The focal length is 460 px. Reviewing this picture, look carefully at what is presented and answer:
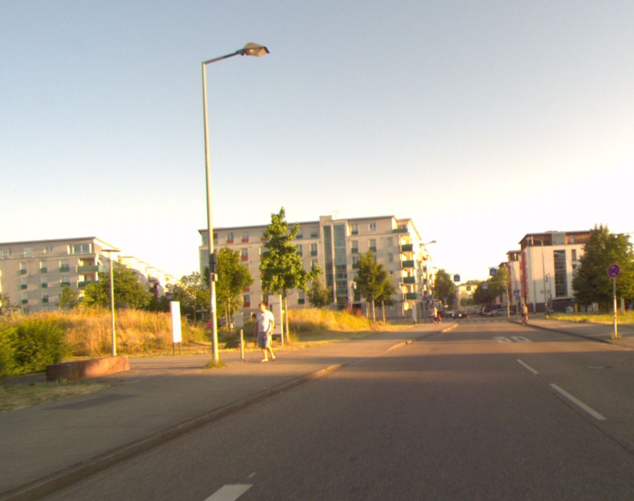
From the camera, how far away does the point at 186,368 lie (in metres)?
14.8

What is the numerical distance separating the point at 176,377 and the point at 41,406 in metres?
3.43

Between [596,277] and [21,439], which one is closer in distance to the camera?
[21,439]

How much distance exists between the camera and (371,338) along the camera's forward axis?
24233mm

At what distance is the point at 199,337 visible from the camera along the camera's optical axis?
2564cm

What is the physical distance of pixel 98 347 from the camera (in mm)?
23293

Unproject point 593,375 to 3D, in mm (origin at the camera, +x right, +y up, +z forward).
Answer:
(6354, -2829, 9157)

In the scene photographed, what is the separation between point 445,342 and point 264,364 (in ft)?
32.0

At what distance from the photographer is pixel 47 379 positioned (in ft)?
47.2

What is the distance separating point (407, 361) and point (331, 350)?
5.16 metres

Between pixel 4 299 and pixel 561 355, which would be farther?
pixel 4 299

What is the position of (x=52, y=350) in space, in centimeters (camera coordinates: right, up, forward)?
(-698, -290, 1520)

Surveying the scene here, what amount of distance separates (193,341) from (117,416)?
16.9 metres

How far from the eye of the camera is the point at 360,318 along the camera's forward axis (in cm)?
4499

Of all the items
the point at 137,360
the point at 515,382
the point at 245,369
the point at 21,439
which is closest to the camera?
the point at 21,439

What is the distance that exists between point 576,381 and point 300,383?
19.9 ft

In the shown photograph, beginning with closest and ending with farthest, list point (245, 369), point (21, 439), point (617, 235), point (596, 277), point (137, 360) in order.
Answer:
point (21, 439) < point (245, 369) < point (137, 360) < point (617, 235) < point (596, 277)

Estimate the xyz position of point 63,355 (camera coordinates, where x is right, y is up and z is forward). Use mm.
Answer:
(-6855, -3116, 15481)

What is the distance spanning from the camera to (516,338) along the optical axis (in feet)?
69.4

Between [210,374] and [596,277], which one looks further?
[596,277]

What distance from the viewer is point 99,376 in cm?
1306

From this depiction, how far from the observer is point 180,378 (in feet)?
39.9

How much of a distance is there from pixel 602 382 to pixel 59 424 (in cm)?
954
